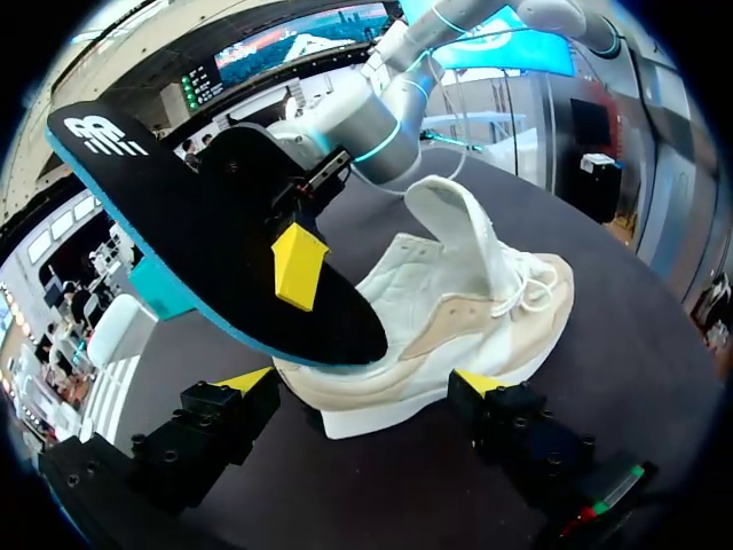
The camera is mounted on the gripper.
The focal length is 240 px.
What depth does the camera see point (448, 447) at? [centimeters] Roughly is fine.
Approx. 15 cm.
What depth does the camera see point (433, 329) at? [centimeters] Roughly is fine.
Approx. 13 cm.
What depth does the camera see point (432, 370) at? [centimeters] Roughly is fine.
Approx. 14 cm.
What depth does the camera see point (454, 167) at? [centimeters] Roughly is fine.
Approx. 63 cm.
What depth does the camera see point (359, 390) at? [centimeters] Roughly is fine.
Approx. 14 cm.
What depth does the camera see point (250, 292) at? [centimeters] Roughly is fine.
Approx. 9 cm.
